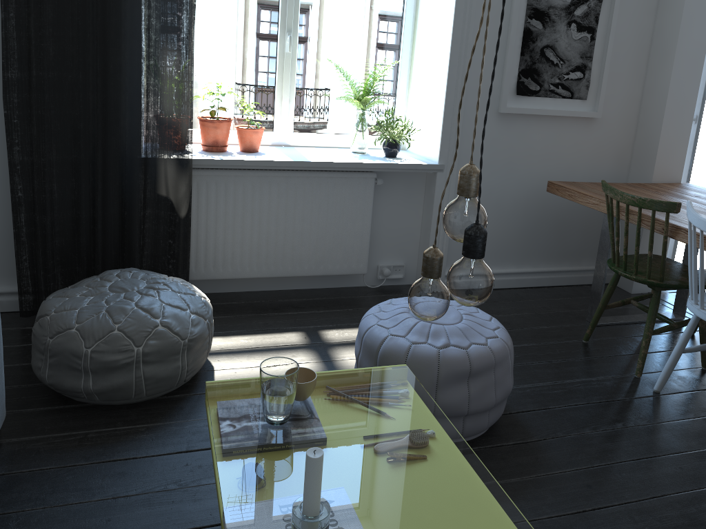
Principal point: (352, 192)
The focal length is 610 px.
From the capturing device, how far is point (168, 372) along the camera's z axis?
2.21m

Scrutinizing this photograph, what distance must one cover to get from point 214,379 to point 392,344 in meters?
0.80

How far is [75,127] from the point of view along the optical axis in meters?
2.70

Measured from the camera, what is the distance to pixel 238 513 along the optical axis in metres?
10.1

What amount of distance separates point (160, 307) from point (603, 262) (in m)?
2.26

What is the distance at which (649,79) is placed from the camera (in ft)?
12.1

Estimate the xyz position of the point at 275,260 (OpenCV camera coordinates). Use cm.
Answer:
(-42, 37, 329)

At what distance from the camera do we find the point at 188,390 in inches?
92.9

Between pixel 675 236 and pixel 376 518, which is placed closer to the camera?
pixel 675 236

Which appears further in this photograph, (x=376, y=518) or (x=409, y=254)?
(x=376, y=518)

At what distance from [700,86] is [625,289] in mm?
1347

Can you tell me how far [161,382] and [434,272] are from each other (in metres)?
1.54

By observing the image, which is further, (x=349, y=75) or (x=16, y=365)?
(x=349, y=75)

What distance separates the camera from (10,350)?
8.38 feet

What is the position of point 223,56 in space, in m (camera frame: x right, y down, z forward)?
(-0.73, -0.76, 3.42)

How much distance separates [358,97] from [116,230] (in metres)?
1.49

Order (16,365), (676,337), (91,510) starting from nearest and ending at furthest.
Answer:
(91,510) → (16,365) → (676,337)

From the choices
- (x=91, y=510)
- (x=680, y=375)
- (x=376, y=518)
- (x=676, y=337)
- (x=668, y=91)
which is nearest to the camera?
(x=91, y=510)

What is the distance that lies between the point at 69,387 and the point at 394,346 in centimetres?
115

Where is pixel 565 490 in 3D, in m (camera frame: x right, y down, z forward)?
(0.68, 0.96, 1.95)

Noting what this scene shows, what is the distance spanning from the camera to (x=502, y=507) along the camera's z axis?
8490 mm

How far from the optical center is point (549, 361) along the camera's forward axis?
2828mm

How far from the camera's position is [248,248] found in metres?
3.23
